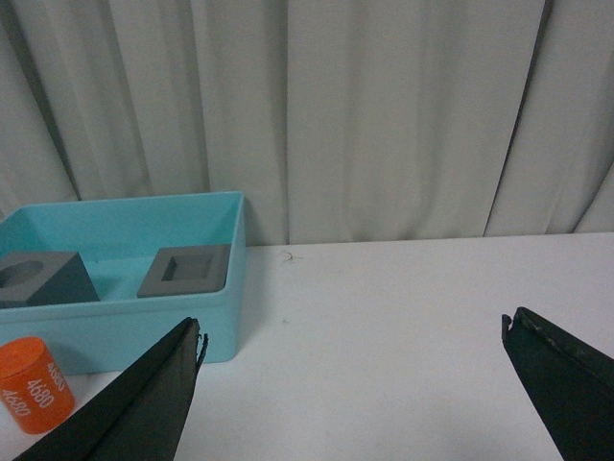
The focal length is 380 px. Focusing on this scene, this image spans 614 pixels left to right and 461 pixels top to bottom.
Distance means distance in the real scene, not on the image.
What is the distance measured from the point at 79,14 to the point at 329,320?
0.46 meters

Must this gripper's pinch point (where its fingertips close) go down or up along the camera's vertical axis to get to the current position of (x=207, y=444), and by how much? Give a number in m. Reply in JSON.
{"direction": "down", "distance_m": 0.166}

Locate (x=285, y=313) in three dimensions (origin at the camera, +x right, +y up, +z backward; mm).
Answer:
(-28, -100, -486)

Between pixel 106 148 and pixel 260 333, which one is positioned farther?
pixel 106 148

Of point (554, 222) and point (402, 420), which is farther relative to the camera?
point (554, 222)

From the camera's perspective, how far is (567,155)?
1.754 ft

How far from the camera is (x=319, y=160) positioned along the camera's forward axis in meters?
0.53

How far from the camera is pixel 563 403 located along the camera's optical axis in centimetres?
8.1

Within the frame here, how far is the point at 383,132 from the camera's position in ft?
1.72

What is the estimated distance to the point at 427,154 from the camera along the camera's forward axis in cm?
54.8

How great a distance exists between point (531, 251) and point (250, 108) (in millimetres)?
474

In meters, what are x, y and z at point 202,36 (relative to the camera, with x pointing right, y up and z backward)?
(-0.121, 0.229, -0.439)

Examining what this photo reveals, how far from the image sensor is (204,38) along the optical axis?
17.35 inches

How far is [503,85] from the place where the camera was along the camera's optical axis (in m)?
0.48

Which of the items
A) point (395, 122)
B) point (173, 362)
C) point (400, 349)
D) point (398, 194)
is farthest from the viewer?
point (398, 194)

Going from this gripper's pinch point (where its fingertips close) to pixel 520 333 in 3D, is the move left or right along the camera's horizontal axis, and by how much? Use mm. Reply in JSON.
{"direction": "right", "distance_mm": 46}

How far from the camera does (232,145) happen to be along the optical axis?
1.724ft

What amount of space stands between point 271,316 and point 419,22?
400 mm

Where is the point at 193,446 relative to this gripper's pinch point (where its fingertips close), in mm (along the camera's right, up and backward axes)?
(-111, -167, -239)

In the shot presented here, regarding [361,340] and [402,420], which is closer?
[402,420]

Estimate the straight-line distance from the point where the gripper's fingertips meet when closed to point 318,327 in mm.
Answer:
374

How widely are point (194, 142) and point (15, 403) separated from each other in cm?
35.4

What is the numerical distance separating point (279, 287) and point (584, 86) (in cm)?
46.9

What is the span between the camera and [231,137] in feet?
1.70

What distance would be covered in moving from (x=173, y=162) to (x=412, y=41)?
0.35 meters

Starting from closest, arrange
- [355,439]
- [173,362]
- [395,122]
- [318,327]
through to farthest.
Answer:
[173,362] → [355,439] → [318,327] → [395,122]

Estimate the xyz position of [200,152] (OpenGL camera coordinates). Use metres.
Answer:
(-0.152, 0.118, -0.541)
